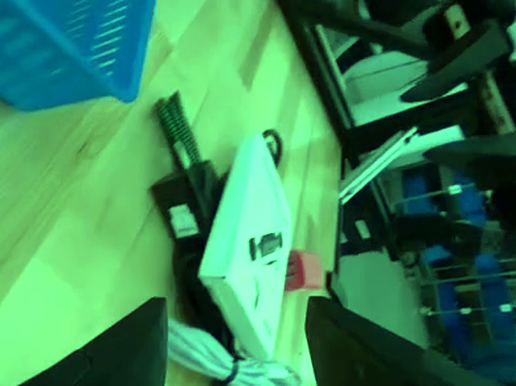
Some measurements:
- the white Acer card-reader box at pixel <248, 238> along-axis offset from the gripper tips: 0.130 metres.
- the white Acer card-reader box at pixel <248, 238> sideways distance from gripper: Right 0.015 metres.
